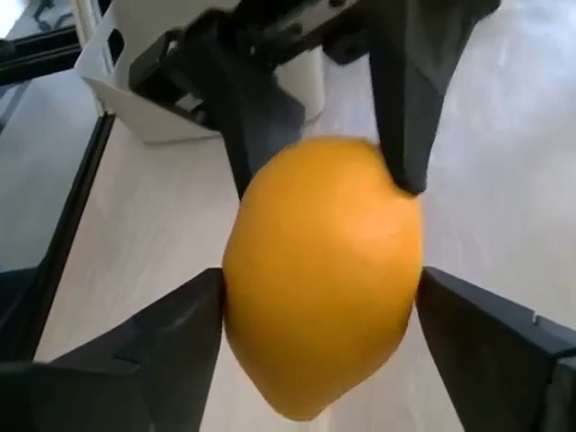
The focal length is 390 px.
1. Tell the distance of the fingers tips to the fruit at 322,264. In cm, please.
2.2 cm
